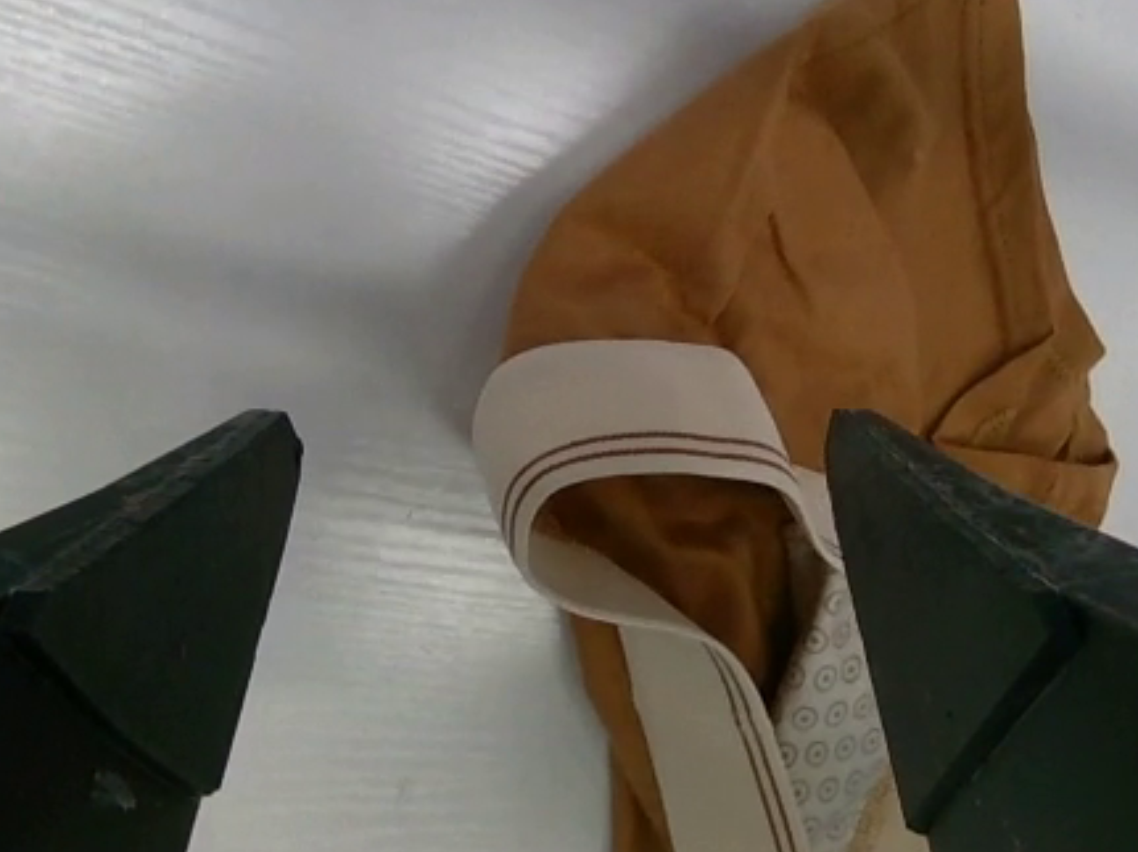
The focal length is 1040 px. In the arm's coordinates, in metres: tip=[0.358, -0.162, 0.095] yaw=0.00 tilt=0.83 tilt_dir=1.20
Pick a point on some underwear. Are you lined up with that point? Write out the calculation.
Underwear: pixel (883, 175)
Going straight down, the gripper lands at: (430, 346)
Gap right in the picture ~ 0.110 m
Gap up in the picture ~ 0.037 m
Picture right, in the arm's axes = (cos(yaw), sin(yaw)) = (cos(0.00), sin(0.00)) = (1.000, 0.000)
Picture up, in the arm's axes = (-sin(yaw), cos(yaw)) = (0.000, 1.000)
Move = gap right * picture right + gap up * picture up = 0.110 * (1.000, 0.000) + 0.037 * (0.000, 1.000) = (0.110, 0.037) m
Goal = tip + move = (0.358, -0.162) + (0.110, 0.037) = (0.468, -0.125) m
Length of the move = sqrt(0.110**2 + 0.037**2) = 0.116 m
Lined up (within 0.02 m)? 0.116 >= 0.02, so no
